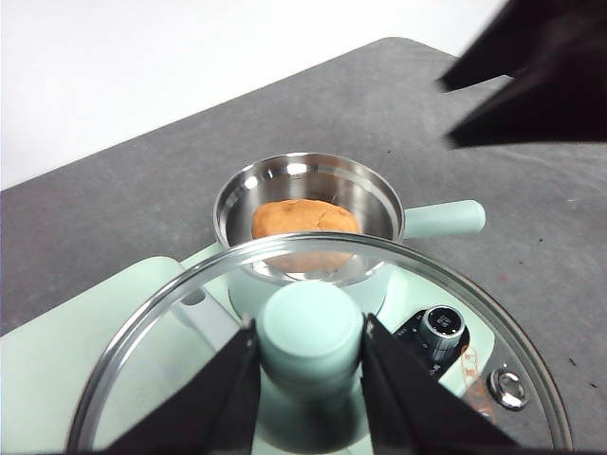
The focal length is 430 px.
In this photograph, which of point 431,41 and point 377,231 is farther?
point 431,41

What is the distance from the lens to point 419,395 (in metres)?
0.080

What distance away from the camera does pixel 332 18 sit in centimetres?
83.5

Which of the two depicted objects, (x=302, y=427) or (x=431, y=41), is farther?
(x=431, y=41)

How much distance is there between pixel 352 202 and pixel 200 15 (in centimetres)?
43.2

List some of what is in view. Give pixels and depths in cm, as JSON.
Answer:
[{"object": "potato", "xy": [304, 218], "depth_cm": 34.6}, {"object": "steamer", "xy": [233, 204], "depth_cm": 36.3}]

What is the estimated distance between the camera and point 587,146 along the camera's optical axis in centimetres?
67.8

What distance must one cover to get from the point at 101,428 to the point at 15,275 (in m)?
0.280

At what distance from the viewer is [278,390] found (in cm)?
11.4

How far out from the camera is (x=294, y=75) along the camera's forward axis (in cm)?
83.2

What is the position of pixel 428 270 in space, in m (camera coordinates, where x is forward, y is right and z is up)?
(0.181, 0.049, -0.018)

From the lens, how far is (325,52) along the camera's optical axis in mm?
871

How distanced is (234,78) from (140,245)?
0.373 metres

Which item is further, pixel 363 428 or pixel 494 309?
pixel 494 309

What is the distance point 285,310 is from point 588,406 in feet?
1.292

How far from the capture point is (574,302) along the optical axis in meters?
0.465

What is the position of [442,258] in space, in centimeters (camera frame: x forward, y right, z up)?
(50.7, 15.5, -3.6)

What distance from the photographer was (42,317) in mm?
341
